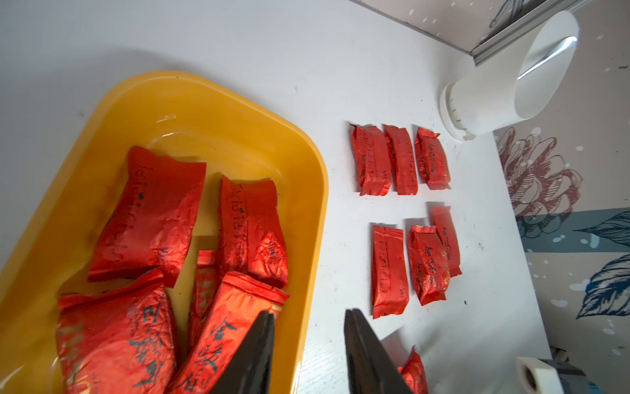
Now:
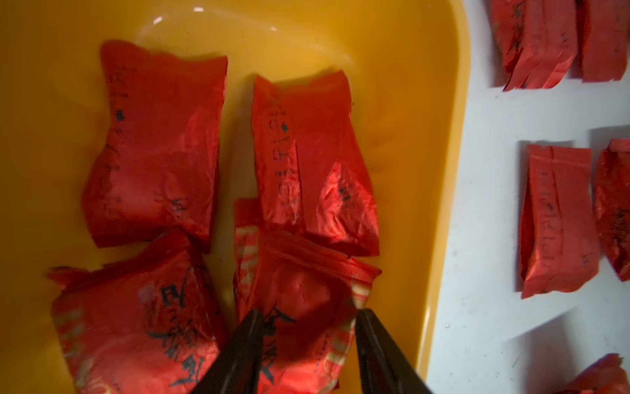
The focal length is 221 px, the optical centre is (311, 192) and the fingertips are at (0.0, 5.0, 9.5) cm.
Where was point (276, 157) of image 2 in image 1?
[236, 227]
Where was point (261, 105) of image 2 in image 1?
[226, 195]
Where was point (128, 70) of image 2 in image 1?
[147, 168]
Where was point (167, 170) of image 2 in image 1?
[162, 230]
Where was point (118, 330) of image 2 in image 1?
[107, 338]
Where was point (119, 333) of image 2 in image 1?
[108, 340]
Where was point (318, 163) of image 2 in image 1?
[259, 232]
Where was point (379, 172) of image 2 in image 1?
[290, 237]
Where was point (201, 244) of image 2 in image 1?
[171, 280]
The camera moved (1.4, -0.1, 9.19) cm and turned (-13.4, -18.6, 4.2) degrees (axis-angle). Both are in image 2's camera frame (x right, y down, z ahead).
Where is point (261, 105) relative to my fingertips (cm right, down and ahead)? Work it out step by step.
Same point in image 1: (226, 195)
Lens distortion: small, but non-square pixels can throw off triangulation
Depth: about 10.7 cm
Right of the camera: about -2.4 cm
Down from the camera: about -3.9 cm
Offset = (right, down, depth) - fingertips = (-2.4, -3.9, 10.7) - (0.0, 5.0, 9.5) = (-2.4, -8.9, 1.2) cm
Would closing now pinch that exact spot? no
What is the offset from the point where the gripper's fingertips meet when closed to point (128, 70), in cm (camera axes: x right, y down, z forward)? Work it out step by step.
Same point in image 1: (147, 168)
Lens distortion: small
Without the rotation = (147, 168) rotated by (13.4, 18.6, -4.2) degrees = (232, 130)
Disparity in x = 232 - 128 = 104 px
Pixels from centre = 232 - 311 = -79 px
Depth = (focal length * move right - pixels from centre * move ahead) / disparity = (221 * 1.4 - (-79) * 9.19) / 104 = (309.4 - (-726.01)) / 104 = 1035.41 / 104 = 10.0 cm
Right of the camera: about -8.3 cm
Down from the camera: about -5.2 cm
Offset = (right, down, depth) - fingertips = (-8.3, -5.2, 10.0) - (0.0, 5.0, 9.5) = (-8.3, -10.2, 0.5) cm
Would closing now pinch that exact spot? no
